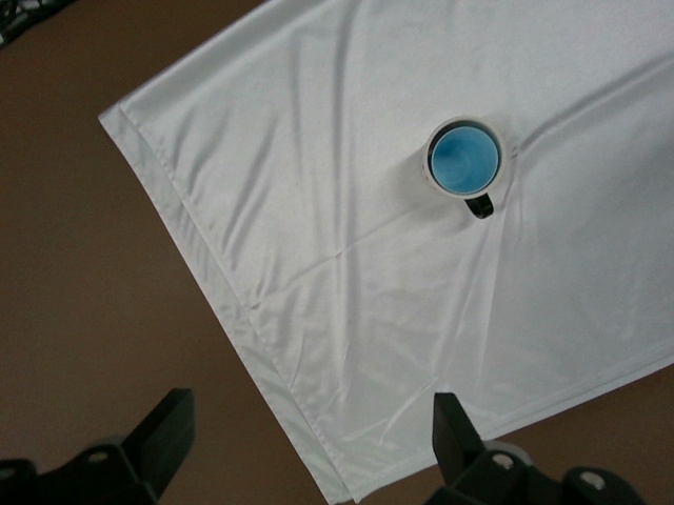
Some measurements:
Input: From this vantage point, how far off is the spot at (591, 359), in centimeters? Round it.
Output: Around 57 centimeters.
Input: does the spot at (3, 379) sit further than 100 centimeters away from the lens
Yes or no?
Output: No.
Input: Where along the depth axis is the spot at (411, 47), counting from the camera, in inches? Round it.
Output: Around 21 inches.
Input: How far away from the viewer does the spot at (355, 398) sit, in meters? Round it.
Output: Around 0.61 meters.
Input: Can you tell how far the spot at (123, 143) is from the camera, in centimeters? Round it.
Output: Around 59 centimeters.
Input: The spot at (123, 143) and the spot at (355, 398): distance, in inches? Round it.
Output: Around 20 inches.
